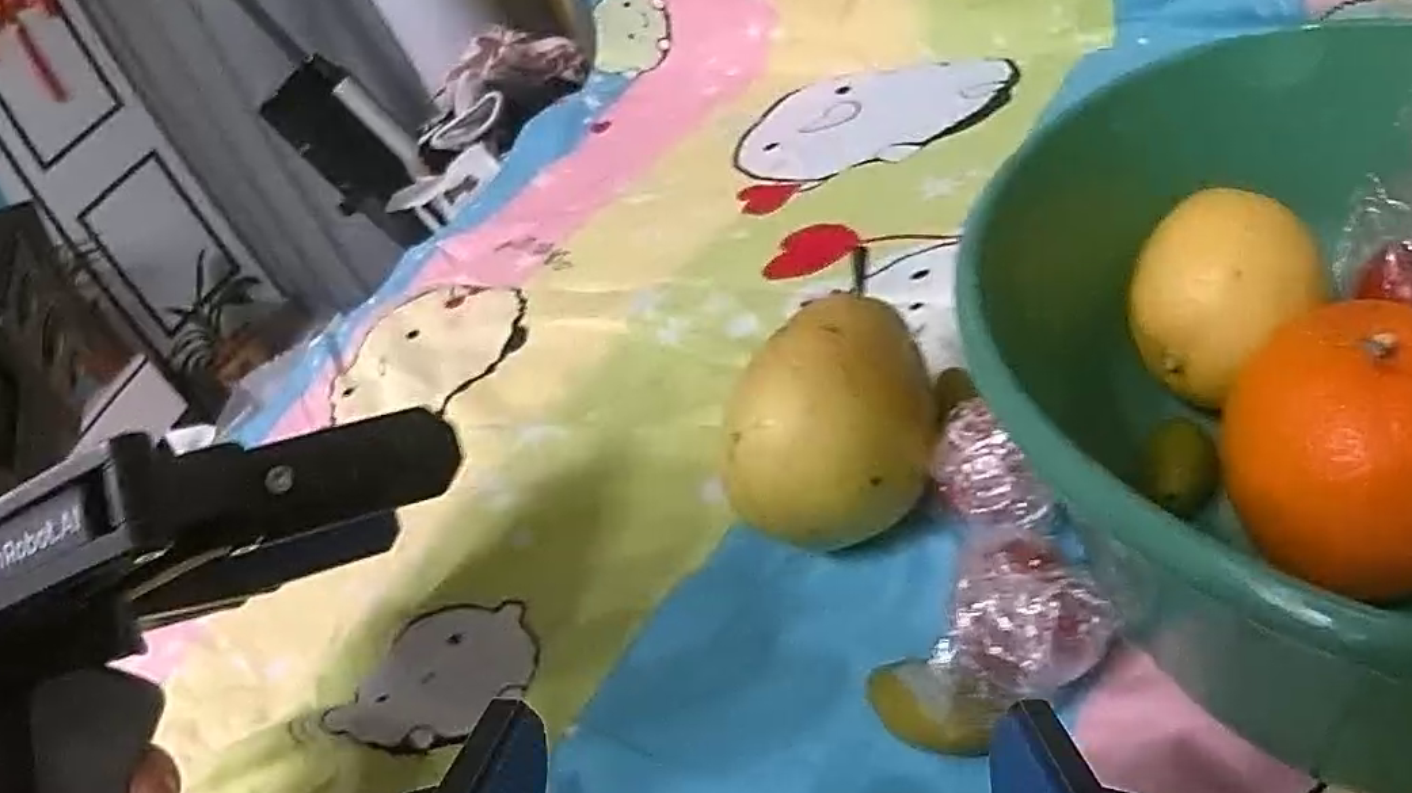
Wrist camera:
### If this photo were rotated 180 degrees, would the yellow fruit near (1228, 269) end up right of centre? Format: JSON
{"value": "no"}

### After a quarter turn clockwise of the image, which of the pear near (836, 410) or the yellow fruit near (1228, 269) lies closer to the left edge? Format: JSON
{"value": "the pear"}

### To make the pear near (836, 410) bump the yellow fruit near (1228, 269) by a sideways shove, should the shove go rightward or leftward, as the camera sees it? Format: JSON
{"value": "rightward"}

